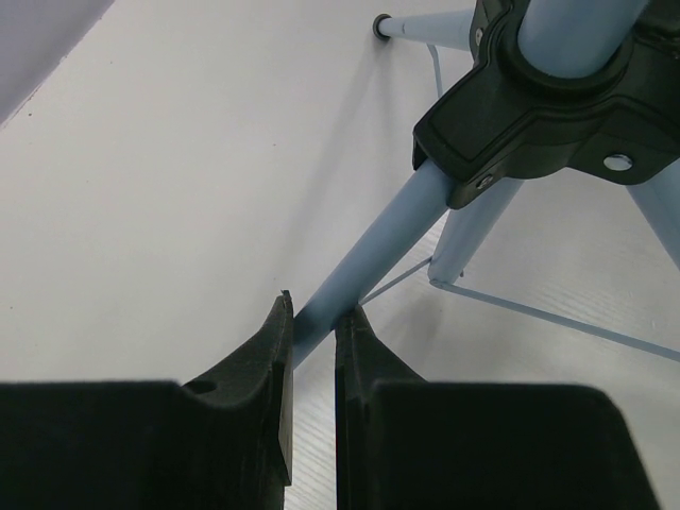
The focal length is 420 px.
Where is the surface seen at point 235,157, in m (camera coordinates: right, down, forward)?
(-0.093, -0.088, 0.358)

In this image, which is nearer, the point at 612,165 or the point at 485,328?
the point at 612,165

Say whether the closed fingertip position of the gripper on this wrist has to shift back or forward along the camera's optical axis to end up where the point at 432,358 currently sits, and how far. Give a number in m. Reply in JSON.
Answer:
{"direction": "forward", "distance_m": 0.148}

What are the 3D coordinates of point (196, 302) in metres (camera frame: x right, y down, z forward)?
(-0.115, 0.033, 0.325)

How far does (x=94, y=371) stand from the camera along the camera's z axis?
31.7 centimetres

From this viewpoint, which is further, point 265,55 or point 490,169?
point 265,55

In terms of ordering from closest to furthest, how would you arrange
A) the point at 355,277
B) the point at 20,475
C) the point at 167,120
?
the point at 20,475, the point at 355,277, the point at 167,120

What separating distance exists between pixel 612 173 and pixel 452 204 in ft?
0.143

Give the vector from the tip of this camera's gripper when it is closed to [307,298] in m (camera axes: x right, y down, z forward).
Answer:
(-0.021, 0.010, 0.169)

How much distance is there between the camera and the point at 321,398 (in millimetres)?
296

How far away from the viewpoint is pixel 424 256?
1.042 feet

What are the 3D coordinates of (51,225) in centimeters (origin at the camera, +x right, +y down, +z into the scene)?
(-25.3, -3.0, 35.7)

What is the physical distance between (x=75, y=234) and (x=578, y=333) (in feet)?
1.334

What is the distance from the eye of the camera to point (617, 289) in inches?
11.75

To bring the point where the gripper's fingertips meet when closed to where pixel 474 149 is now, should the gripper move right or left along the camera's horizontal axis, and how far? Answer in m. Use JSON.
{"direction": "right", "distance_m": 0.036}

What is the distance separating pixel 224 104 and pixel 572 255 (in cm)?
31.7

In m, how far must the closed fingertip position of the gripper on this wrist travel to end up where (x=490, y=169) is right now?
0.077

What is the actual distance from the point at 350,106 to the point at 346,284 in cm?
27.1

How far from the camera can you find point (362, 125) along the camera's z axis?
1.167 ft

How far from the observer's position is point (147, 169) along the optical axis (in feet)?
1.192

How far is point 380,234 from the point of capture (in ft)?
0.397

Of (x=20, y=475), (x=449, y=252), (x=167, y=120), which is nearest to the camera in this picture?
(x=20, y=475)

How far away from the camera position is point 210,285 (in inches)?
12.91

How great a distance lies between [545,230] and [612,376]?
112mm

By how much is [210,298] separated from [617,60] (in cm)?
29.7

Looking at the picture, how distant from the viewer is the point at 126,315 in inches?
12.90
